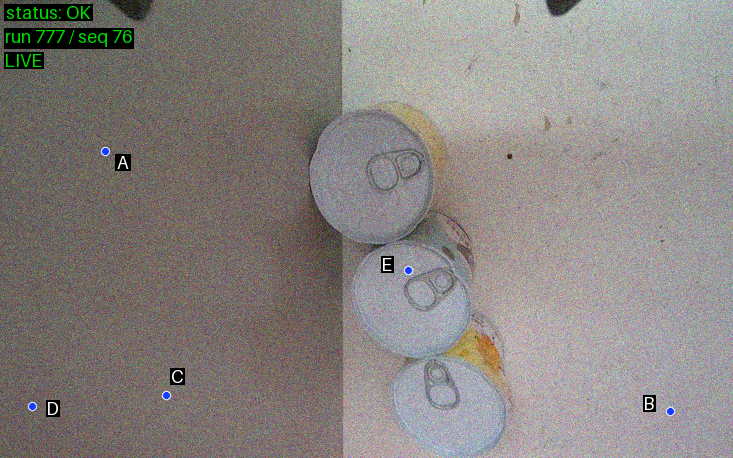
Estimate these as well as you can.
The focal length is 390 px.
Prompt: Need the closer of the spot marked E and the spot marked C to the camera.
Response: the spot marked C

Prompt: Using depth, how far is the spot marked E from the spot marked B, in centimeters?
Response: 21.4cm

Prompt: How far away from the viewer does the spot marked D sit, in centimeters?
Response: 9.6cm

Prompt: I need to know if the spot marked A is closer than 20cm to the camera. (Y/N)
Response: Y

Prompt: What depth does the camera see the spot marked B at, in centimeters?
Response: 28.6cm

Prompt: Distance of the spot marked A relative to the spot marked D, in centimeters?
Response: 6.3cm

